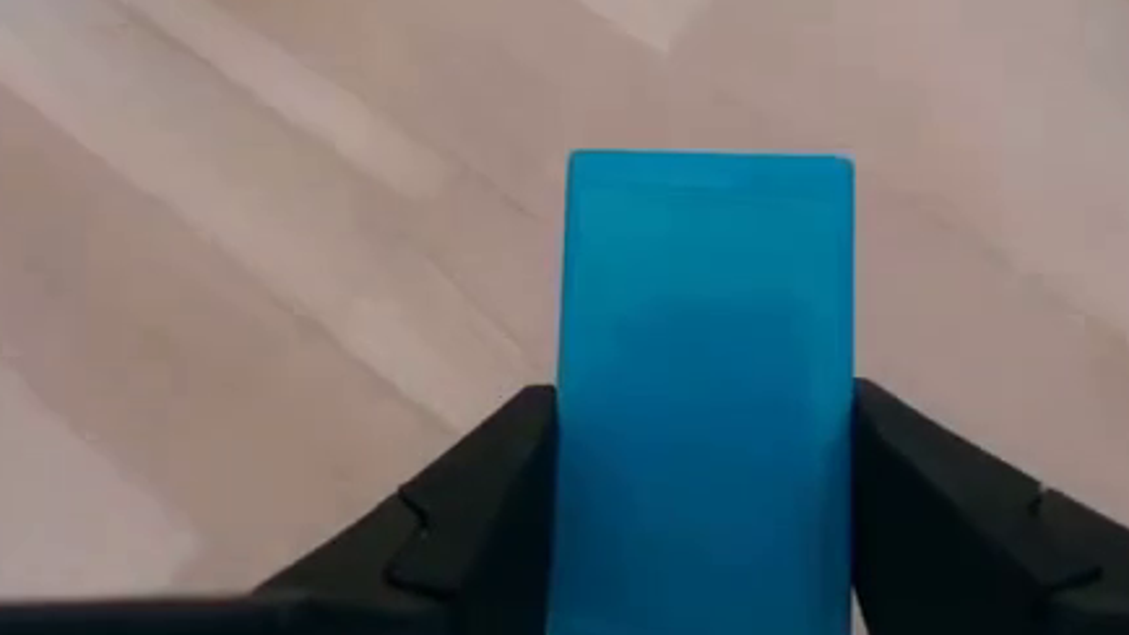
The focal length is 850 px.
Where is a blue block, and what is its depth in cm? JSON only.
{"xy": [706, 352], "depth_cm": 9.4}
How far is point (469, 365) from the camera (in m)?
0.179
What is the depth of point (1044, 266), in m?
0.177
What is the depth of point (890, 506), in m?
0.084
